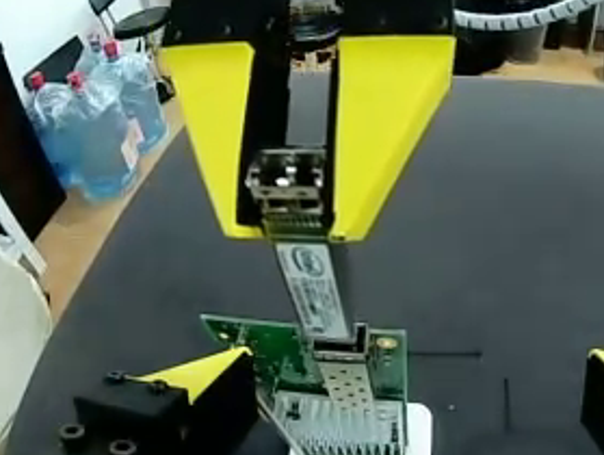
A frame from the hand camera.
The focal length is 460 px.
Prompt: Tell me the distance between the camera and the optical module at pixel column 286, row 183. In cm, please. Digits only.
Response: 8.1

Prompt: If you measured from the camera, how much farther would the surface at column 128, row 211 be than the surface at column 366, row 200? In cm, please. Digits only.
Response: 35.1

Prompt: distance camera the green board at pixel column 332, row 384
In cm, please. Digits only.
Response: 14.9

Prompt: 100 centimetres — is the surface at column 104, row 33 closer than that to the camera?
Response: No.

